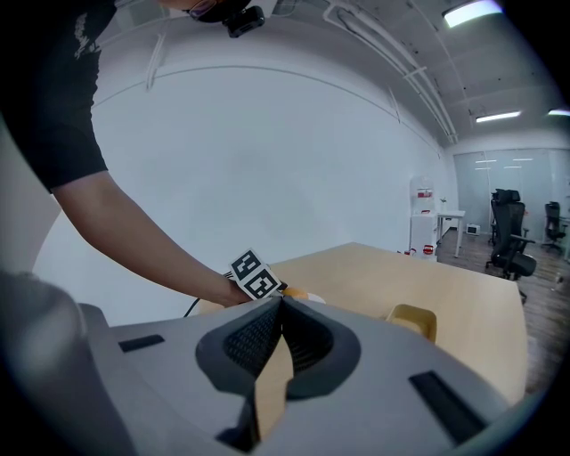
Of the surface at (279, 183) and the surface at (299, 278), the one nearer the lens is the surface at (299, 278).
In terms of distance to the camera, between the surface at (159, 204) and the surface at (312, 186) the larger belongs to the surface at (312, 186).
A string stretched from the surface at (279, 183) to the surface at (312, 186) would measure 20.6 centimeters.
From where the picture was taken, the surface at (275, 159) is about 68.5 centimeters away.
Between the surface at (288, 254) and the surface at (224, 177), the one lying at greater depth is the surface at (288, 254).
